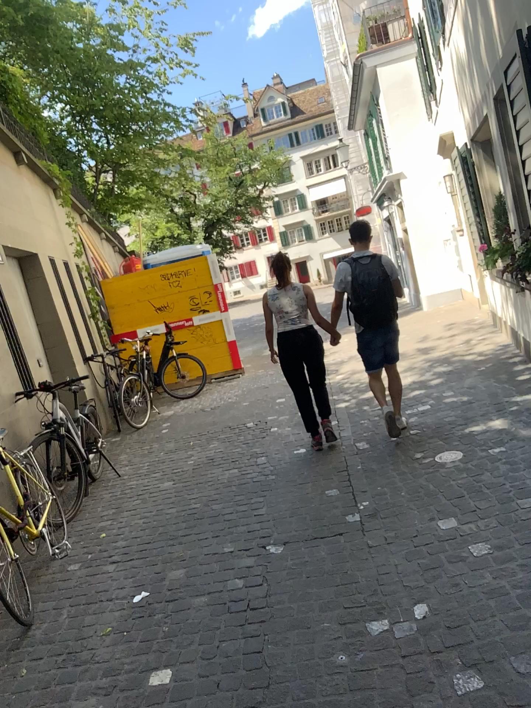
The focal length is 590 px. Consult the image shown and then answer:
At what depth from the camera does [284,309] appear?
4836mm

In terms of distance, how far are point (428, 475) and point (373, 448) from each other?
0.85 metres

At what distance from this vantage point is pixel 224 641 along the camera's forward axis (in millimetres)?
2531

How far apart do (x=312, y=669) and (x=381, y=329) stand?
2.90 metres

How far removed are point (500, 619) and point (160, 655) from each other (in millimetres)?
1394

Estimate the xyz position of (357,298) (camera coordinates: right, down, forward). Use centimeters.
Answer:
(69, -41, 455)

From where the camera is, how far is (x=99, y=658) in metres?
2.60

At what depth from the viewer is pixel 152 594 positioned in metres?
3.08

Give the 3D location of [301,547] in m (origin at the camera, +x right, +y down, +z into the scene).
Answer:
(0.19, 1.08, 3.29)

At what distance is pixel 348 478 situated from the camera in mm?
4203

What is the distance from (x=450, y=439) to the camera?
14.3ft

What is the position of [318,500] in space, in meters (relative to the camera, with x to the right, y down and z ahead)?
(0.34, 0.98, 3.92)

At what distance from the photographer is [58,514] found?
14.8 feet

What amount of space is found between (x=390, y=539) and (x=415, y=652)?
94 cm

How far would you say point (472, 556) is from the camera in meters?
2.76

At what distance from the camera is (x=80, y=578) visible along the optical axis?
11.4ft
